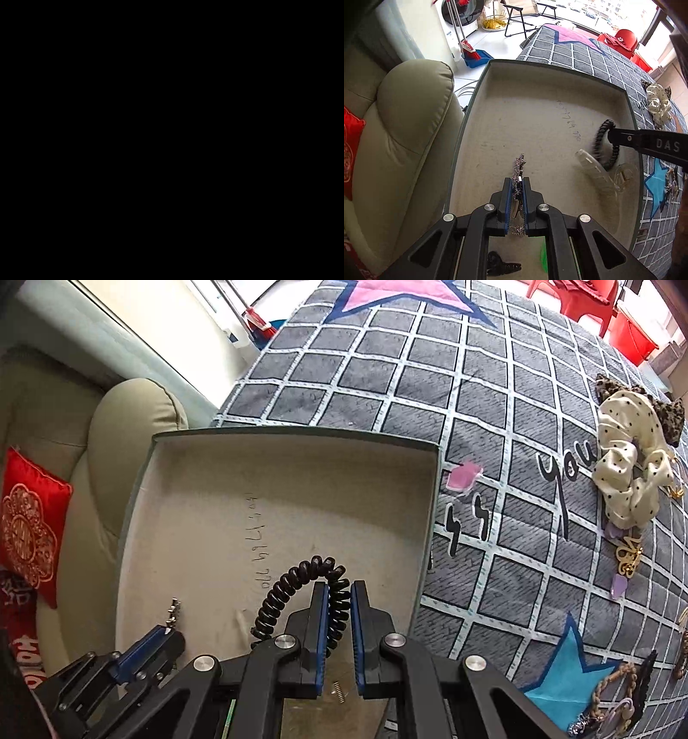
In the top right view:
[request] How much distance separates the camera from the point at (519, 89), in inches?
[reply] The point at (519, 89) has a depth from the camera of 6.5 inches.
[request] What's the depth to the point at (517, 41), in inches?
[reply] The depth of the point at (517, 41) is 42.0 inches.
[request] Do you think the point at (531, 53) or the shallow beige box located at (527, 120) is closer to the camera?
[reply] Between the point at (531, 53) and the shallow beige box located at (527, 120), the one more in the foreground is the shallow beige box located at (527, 120).
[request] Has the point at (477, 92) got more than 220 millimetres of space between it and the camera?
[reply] no
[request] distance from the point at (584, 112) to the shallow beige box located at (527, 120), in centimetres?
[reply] distance from the point at (584, 112) to the shallow beige box located at (527, 120) is roughly 8.3 centimetres
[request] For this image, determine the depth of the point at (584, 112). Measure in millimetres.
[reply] In this image, the depth of the point at (584, 112) is roughly 160 millimetres.
